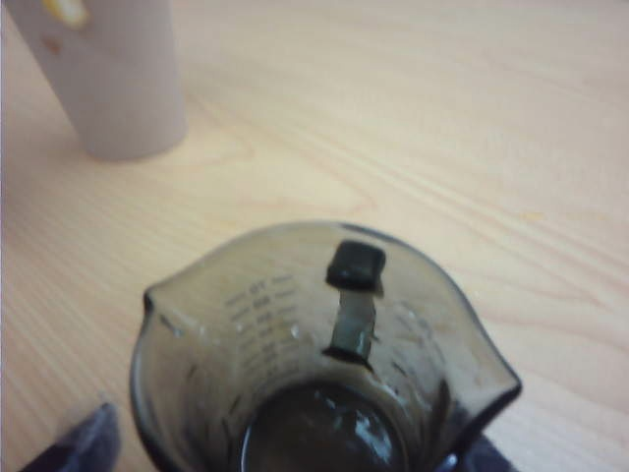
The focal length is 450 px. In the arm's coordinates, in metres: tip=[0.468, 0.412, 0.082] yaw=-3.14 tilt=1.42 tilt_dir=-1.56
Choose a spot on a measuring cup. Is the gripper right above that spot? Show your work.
Measuring cup: pixel (383, 378)
Going straight down, the gripper lands at: (286, 468)
Offset right in the image ≈ 0.026 m
Offset up in the image ≈ 0.023 m
Image right, in the arm's axes = (cos(yaw), sin(yaw)) = (cos(-3.14), sin(-3.14)) = (-1.000, -0.002)
Image up, in the arm's axes = (-sin(yaw), cos(yaw)) = (0.002, -1.000)
Move = offset right × image right + offset up × image up = 0.026 × (-1.000, -0.002) + 0.023 × (0.002, -1.000) = (-0.026, -0.023) m
New position = tip + move = (0.468, 0.412) + (-0.026, -0.023) = (0.442, 0.389) m
Length of the move = √((-0.026)² + (-0.023)²) = 0.035 m
Lined up (within 0.02 m)? 0.035 ≥ 0.02, so no
